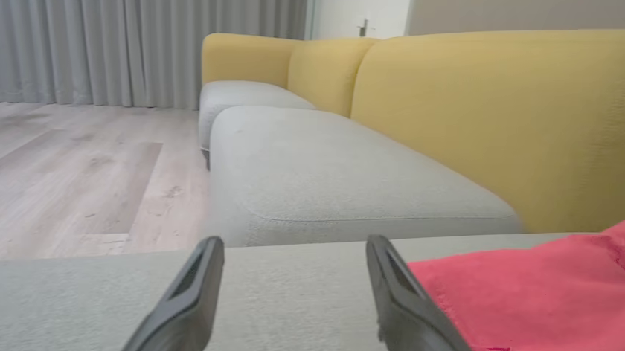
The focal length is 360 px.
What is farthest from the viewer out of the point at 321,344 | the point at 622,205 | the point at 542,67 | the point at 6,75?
the point at 6,75

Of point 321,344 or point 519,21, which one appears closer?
point 321,344

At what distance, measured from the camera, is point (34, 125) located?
7.612ft

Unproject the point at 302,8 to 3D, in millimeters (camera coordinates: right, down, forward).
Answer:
(-98, -1516, 3487)

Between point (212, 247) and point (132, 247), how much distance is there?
1.08m

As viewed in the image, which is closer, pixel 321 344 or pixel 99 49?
pixel 321 344

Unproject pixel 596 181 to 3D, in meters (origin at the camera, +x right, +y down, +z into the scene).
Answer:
(0.502, 0.010, 0.658)

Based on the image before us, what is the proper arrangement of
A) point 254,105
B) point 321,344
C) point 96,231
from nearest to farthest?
point 321,344 < point 96,231 < point 254,105

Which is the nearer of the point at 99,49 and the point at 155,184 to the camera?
the point at 155,184

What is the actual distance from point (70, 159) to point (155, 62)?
1790mm

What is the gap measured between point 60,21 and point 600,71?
11.829ft

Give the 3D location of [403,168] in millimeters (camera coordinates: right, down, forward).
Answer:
(193, -14, 792)

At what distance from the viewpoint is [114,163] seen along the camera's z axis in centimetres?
173.3

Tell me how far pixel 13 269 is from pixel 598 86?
872 mm

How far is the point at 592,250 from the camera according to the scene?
0.868 ft

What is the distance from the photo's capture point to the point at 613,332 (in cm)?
20.9

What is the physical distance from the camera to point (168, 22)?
3198 mm

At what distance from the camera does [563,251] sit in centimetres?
25.9

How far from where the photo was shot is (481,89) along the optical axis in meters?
0.91

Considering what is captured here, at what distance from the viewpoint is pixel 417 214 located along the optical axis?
0.62 metres

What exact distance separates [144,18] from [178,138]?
4.825 ft

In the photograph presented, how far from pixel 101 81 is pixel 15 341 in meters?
3.50

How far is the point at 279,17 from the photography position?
3448 millimetres
